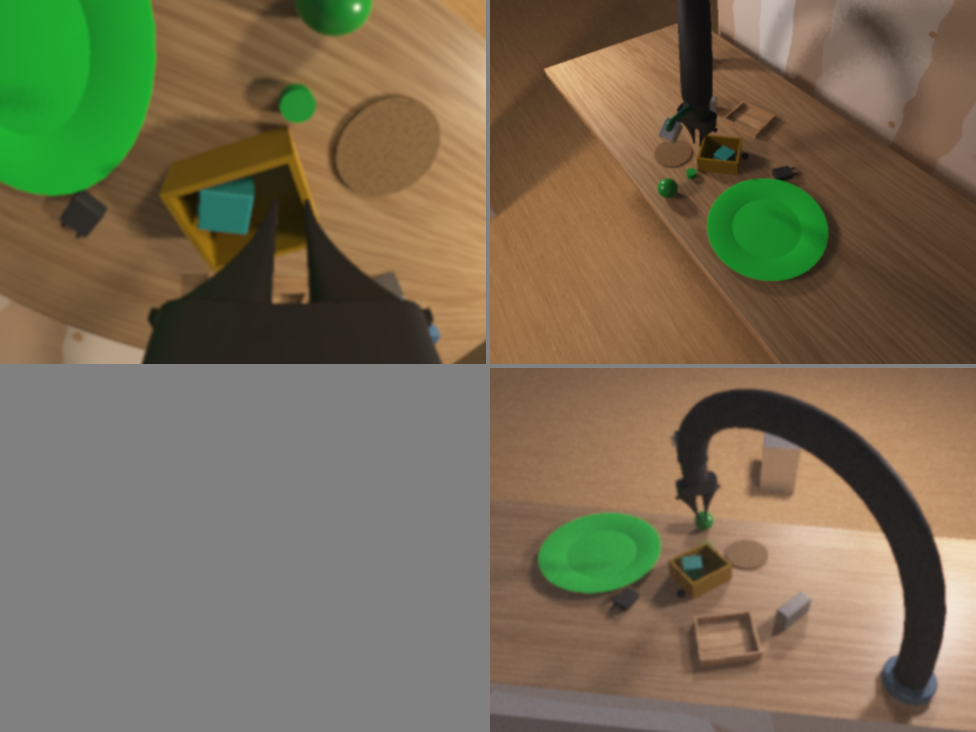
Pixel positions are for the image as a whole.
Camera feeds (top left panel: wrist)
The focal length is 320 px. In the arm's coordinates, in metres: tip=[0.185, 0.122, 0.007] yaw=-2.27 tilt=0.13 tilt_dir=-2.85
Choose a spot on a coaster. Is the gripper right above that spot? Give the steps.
Coaster: at (388, 146)
Where the gripper would land: (276, 120)
Gap right in the picture ≈ 0.091 m
Gap up in the picture ≈ -0.024 m
Picture right, in the arm's axes = (cos(yaw), sin(yaw)) = (cos(-2.27), sin(-2.27)) = (-0.644, -0.765)
Picture up, in the arm's axes = (-sin(yaw), cos(yaw)) = (0.765, -0.644)
Move = gap right · picture right + gap up · picture up = 0.091 · (-0.644, -0.765) + (-0.024) · (0.765, -0.644) = (-0.077, -0.054) m
Target = tip + move = (0.185, 0.122) + (-0.077, -0.054) = (0.108, 0.068) m
Distance to move = √((-0.077)² + (-0.054)²) = 0.094 m
Lined up (within 0.02 m)? 0.094 ≥ 0.02, so no
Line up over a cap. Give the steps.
Cap: at (296, 103)
Where the gripper would land: (276, 120)
Gap right in the picture ≈ 0.013 m
Gap up in the picture ≈ 0.019 m
Picture right, in the arm's axes = (cos(yaw), sin(yaw)) = (cos(-2.27), sin(-2.27)) = (-0.644, -0.765)
Picture up, in the arm's axes = (-sin(yaw), cos(yaw)) = (0.765, -0.644)
Move = gap right · picture right + gap up · picture up = 0.013 · (-0.644, -0.765) + 0.019 · (0.765, -0.644) = (0.006, -0.022) m
Target = tip + move = (0.185, 0.122) + (0.006, -0.022) = (0.191, 0.100) m
Distance to move = √(0.006² + (-0.022)²) = 0.023 m
Lined up already (within 0.02 m)? 0.023 ≥ 0.02, so no
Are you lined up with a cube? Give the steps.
Cube: at (226, 206)
Where the gripper would land: (276, 120)
Gap right in the picture ≈ -0.039 m
Gap up in the picture ≈ -0.046 m
Picture right, in the arm's axes = (cos(yaw), sin(yaw)) = (cos(-2.27), sin(-2.27)) = (-0.644, -0.765)
Picture up, in the arm's axes = (-sin(yaw), cos(yaw)) = (0.765, -0.644)
Move = gap right · picture right + gap up · picture up = -0.039 · (-0.644, -0.765) + (-0.046) · (0.765, -0.644) = (-0.010, 0.059) m
Target = tip + move = (0.185, 0.122) + (-0.010, 0.059) = (0.175, 0.181) m
Distance to move = √((-0.010)² + 0.059²) = 0.060 m
Lined up (within 0.02 m)? 0.060 ≥ 0.02, so no
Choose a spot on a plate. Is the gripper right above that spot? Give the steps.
Plate: at (40, 38)
Where the gripper would land: (276, 120)
Gap right in the picture ≈ -0.176 m
Gap up in the picture ≈ 0.083 m
Picture right, in the arm's axes = (cos(yaw), sin(yaw)) = (cos(-2.27), sin(-2.27)) = (-0.644, -0.765)
Picture up, in the arm's axes = (-sin(yaw), cos(yaw)) = (0.765, -0.644)
Move = gap right · picture right + gap up · picture up = -0.176 · (-0.644, -0.765) + 0.083 · (0.765, -0.644) = (0.177, 0.081) m
Target = tip + move = (0.185, 0.122) + (0.177, 0.081) = (0.362, 0.203) m
Distance to move = √(0.177² + 0.081²) = 0.195 m
Lined up (within 0.02 m)? 0.195 ≥ 0.02, so no
